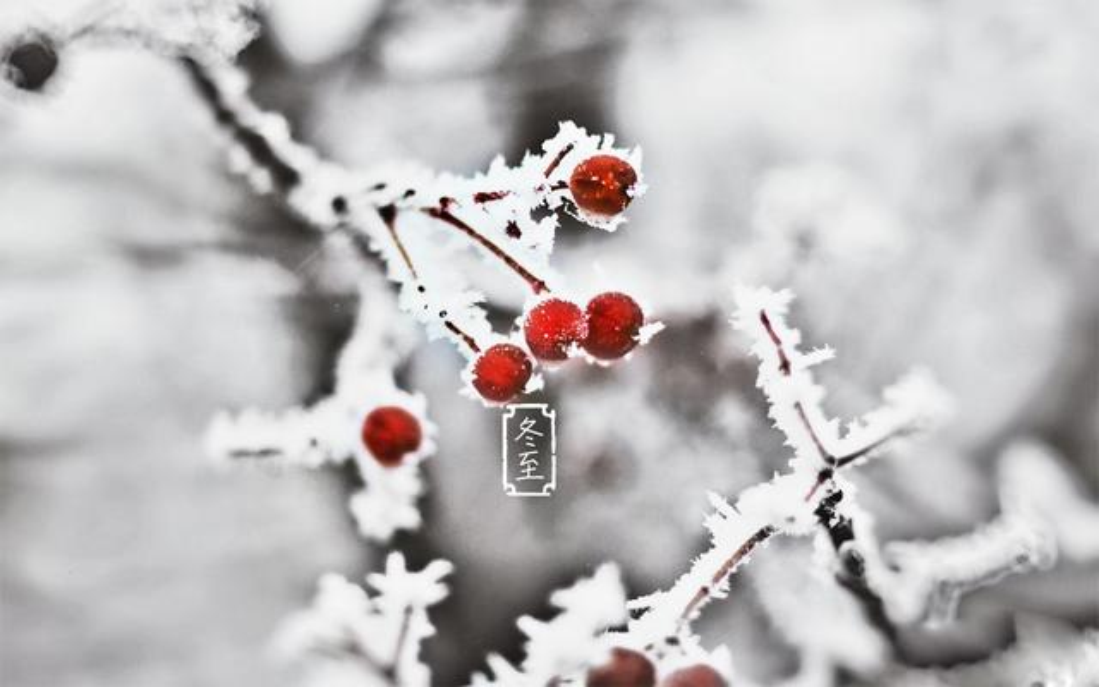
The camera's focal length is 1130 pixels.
Prompt: need distance the red berry seen at x=603, y=184 to the cluster of red berries seen at x=558, y=340
I need it in mm.
Response: 21

Prompt: How far does the cluster of red berries seen at x=558, y=340 lie from the point of view of this shot? I need it in mm.
Response: 141

Prompt: Estimate the camera's range to pixel x=72, y=26. I need it in mm.
Response: 151

Prompt: depth of the red berry seen at x=603, y=184
I need it in mm.
Response: 145

Prompt: From the camera, how far is the berry stem seen at x=488, y=246? I need it in mm.
Response: 144

Prompt: Length of the straight line joining pixel x=497, y=383 and the berry stem seen at x=488, y=246? I need it in mm.
Response: 17

Prompt: Given 220 millimeters, is pixel x=849, y=531 nearer the camera than that?
Response: Yes.

